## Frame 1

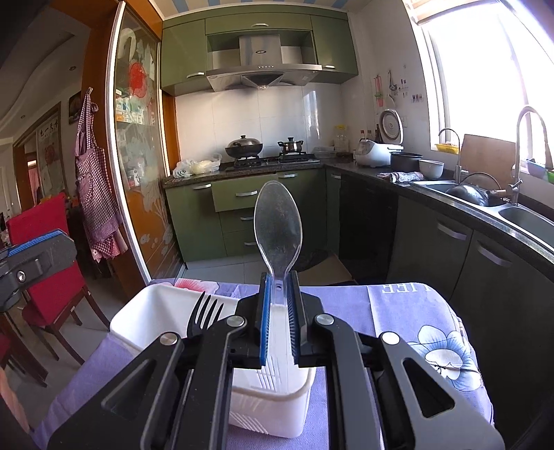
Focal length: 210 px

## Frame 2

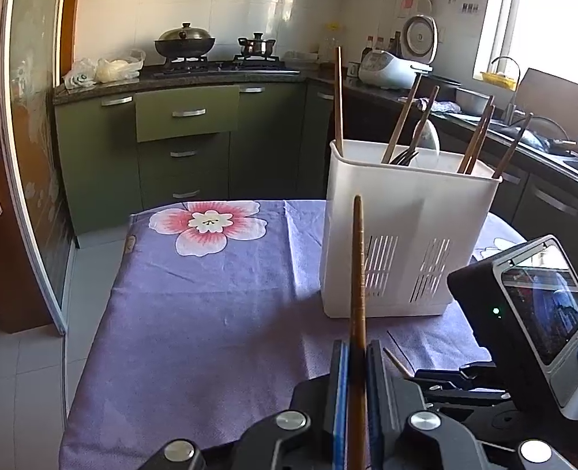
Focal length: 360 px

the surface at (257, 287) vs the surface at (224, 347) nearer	the surface at (224, 347)
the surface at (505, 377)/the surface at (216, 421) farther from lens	the surface at (216, 421)
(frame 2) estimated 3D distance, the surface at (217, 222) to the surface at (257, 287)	15.6 centimeters
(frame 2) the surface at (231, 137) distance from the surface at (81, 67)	92.2 centimeters
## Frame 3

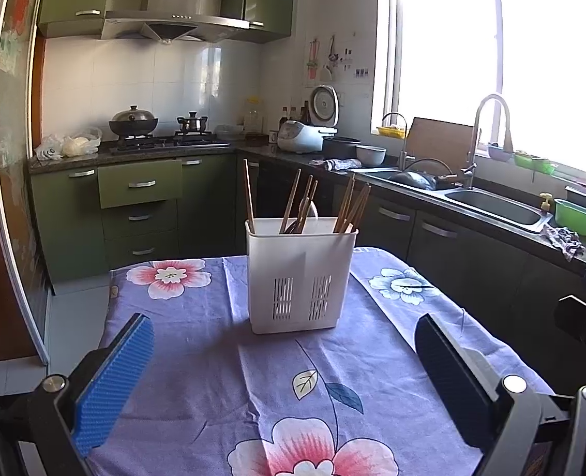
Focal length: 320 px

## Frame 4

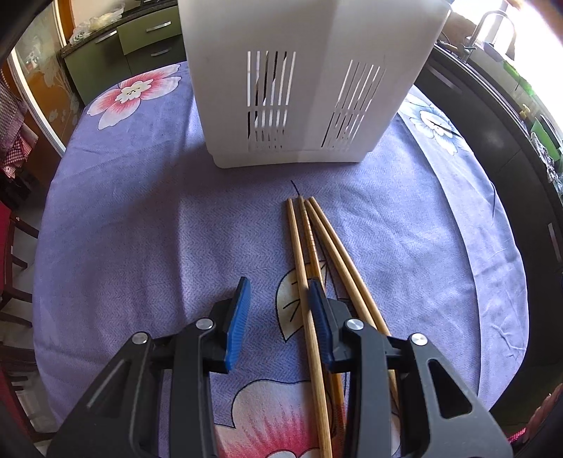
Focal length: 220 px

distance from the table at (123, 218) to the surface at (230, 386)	14.3 centimeters
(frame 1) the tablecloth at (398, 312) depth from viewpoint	27.2 centimeters
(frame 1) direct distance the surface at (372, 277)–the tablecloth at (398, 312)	91.7 centimeters
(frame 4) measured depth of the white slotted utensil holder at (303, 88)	10.2 centimeters
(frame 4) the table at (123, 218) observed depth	13.8 centimeters
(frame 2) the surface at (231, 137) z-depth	171.9 centimeters
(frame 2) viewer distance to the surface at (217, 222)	49.1 centimeters
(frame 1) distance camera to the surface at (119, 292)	146.2 centimeters
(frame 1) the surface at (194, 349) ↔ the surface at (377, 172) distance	117.7 centimeters
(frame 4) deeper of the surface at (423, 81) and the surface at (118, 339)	the surface at (423, 81)
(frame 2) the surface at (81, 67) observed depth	144.4 centimeters
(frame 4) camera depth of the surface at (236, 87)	9.6 centimeters
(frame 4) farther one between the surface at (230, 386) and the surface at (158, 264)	the surface at (158, 264)
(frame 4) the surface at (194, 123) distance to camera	18.2 centimeters
